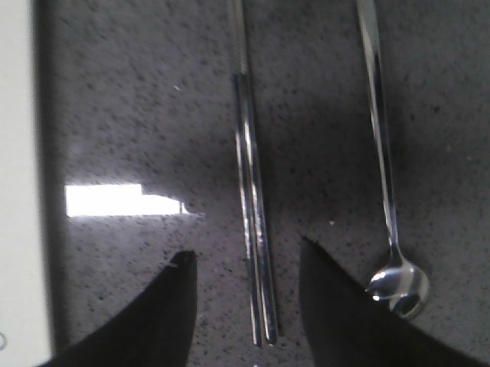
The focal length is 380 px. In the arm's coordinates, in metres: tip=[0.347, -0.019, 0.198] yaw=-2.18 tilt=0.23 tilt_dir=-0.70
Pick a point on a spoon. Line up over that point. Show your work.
Spoon: pixel (399, 286)
Going straight down, the gripper lands at: (247, 215)
Offset right in the image ≈ 0.082 m
Offset up in the image ≈ -0.043 m
Image right, in the arm's axes = (cos(yaw), sin(yaw)) = (cos(-2.18), sin(-2.18)) = (-0.572, -0.820)
Image up, in the arm's axes = (-sin(yaw), cos(yaw)) = (0.820, -0.572)
Move = offset right × image right + offset up × image up = 0.082 × (-0.572, -0.820) + (-0.043) × (0.820, -0.572) = (-0.082, -0.043) m
Goal = tip + move = (0.347, -0.019) + (-0.082, -0.043) = (0.265, -0.062) m
Length of the move = √((-0.082)² + (-0.043)²) = 0.093 m
Lined up before moving (within 0.02 m)? 0.093 ≥ 0.02, so no
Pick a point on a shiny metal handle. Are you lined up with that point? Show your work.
Shiny metal handle: pixel (378, 114)
Going straight down, the gripper lands at: (247, 215)
Offset right in the image ≈ 0.068 m
Offset up in the image ≈ 0.051 m
Image right, in the arm's axes = (cos(yaw), sin(yaw)) = (cos(-2.18), sin(-2.18)) = (-0.572, -0.820)
Image up, in the arm's axes = (-sin(yaw), cos(yaw)) = (0.820, -0.572)
Move = offset right × image right + offset up × image up = 0.068 × (-0.572, -0.820) + 0.051 × (0.820, -0.572) = (0.003, -0.085) m
Goal = tip + move = (0.347, -0.019) + (0.003, -0.085) = (0.350, -0.104) m
Length of the move = √(0.003² + (-0.085)²) = 0.085 m
Lined up (within 0.02 m)? 0.085 ≥ 0.02, so no
